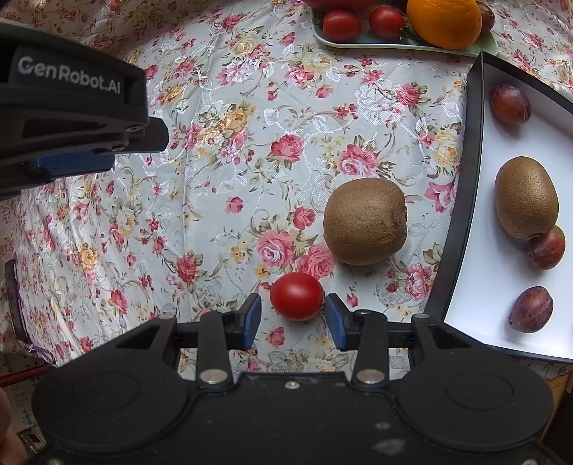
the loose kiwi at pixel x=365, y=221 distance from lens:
0.145 metres
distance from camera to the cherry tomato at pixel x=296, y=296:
0.166 metres
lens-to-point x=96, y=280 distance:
0.229 metres
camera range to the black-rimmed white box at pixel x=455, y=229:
0.157 metres
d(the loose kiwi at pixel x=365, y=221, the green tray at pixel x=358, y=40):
0.172 metres
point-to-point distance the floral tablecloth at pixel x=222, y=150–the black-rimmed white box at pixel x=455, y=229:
0.189 metres
